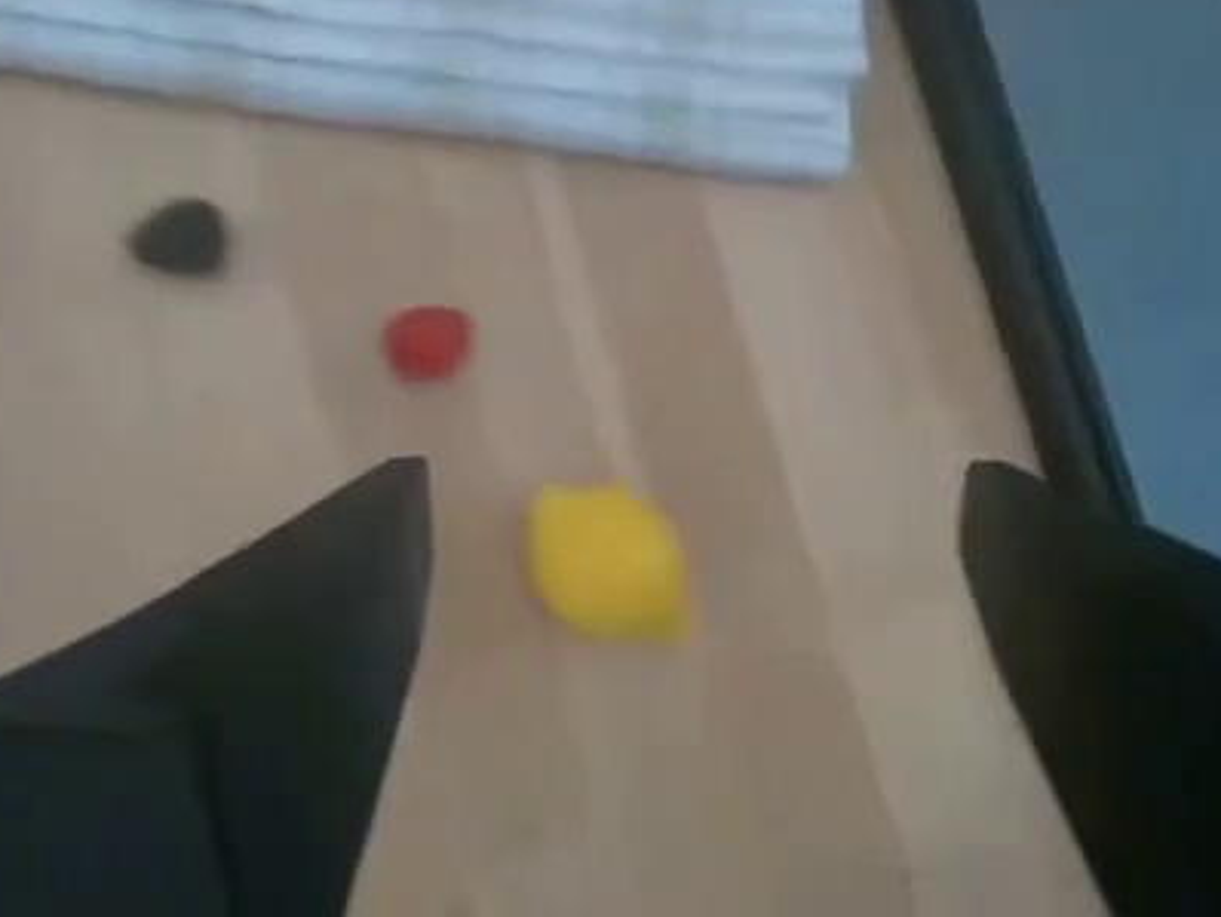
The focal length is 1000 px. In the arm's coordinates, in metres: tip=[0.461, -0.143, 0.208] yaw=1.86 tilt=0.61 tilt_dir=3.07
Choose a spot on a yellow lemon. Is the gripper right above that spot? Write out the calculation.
Yellow lemon: at (605, 559)
Where the gripper would land: (456, 553)
Offset right in the picture ≈ 0.040 m
Offset up in the picture ≈ -0.002 m
Picture right, in the arm's axes = (cos(yaw), sin(yaw)) = (cos(1.86), sin(1.86)) = (-0.285, 0.958)
Picture up, in the arm's axes = (-sin(yaw), cos(yaw)) = (-0.958, -0.285)
Move = offset right × picture right + offset up × picture up = 0.040 × (-0.285, 0.958) + (-0.002) × (-0.958, -0.285) = (-0.009, 0.039) m
Target = tip + move = (0.461, -0.143) + (-0.009, 0.039) = (0.452, -0.104) m
Length of the move = √((-0.009)² + 0.039²) = 0.040 m
Lined up (within 0.02 m)? 0.040 ≥ 0.02, so no
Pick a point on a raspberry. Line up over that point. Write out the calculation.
Raspberry: at (427, 341)
Where the gripper would land: (456, 553)
Offset right in the picture ≈ -0.013 m
Offset up in the picture ≈ 0.062 m
Picture right, in the arm's axes = (cos(yaw), sin(yaw)) = (cos(1.86), sin(1.86)) = (-0.285, 0.958)
Picture up, in the arm's axes = (-sin(yaw), cos(yaw)) = (-0.958, -0.285)
Move = offset right × picture right + offset up × picture up = -0.013 × (-0.285, 0.958) + 0.062 × (-0.958, -0.285) = (-0.056, -0.030) m
Target = tip + move = (0.461, -0.143) + (-0.056, -0.030) = (0.405, -0.173) m
Length of the move = √((-0.056)² + (-0.030)²) = 0.064 m
Lined up before the move (within 0.02 m)? 0.064 ≥ 0.02, so no
